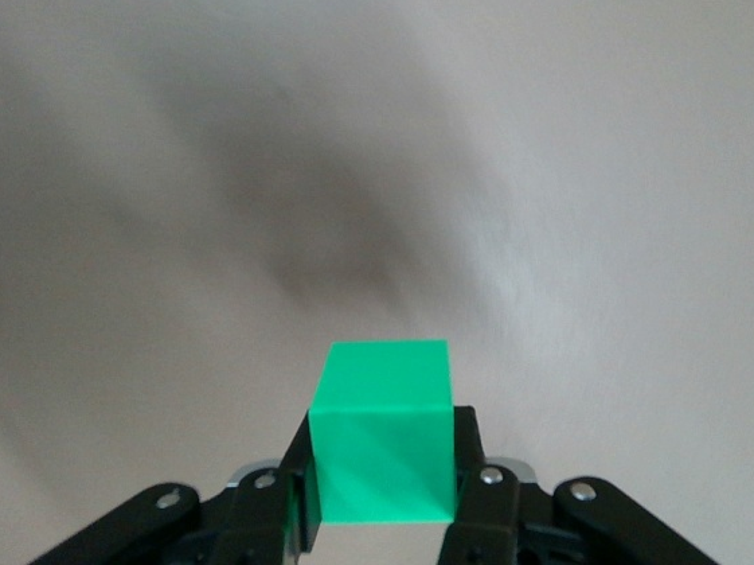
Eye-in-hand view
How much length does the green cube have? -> 47 mm
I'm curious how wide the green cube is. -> 34 mm
